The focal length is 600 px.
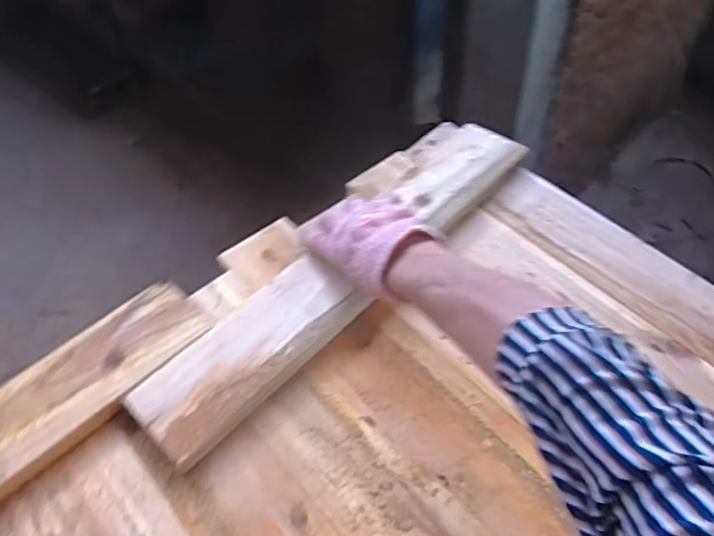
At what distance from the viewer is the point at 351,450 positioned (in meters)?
0.475

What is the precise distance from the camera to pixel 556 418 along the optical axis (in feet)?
0.938

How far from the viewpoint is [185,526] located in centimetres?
44.7

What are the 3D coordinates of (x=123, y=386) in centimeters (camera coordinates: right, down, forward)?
(-19.5, 9.9, 50.9)

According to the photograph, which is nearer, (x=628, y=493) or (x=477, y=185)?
(x=628, y=493)

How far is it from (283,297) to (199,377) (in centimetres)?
10.3

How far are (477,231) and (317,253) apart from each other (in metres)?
0.174

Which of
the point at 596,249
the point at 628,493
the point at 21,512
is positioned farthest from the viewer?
the point at 596,249

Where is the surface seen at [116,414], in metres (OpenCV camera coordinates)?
(-0.198, 0.121, 0.504)

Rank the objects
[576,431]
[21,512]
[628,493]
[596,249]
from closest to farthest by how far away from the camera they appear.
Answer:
[628,493] → [576,431] → [21,512] → [596,249]

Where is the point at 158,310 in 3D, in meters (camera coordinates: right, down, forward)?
(-0.181, 0.039, 0.554)

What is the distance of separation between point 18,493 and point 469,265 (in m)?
0.384

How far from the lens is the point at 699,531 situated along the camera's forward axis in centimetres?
20.6

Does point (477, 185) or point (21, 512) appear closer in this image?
point (21, 512)

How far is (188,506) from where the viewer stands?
457 mm

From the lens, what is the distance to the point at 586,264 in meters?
0.590

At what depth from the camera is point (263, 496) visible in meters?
0.456

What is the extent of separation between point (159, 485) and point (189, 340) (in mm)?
123

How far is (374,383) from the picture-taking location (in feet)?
1.681

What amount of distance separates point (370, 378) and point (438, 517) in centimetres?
12.8

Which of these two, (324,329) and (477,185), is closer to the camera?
(324,329)

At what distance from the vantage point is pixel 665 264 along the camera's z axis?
0.573 meters

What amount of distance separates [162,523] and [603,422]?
341mm
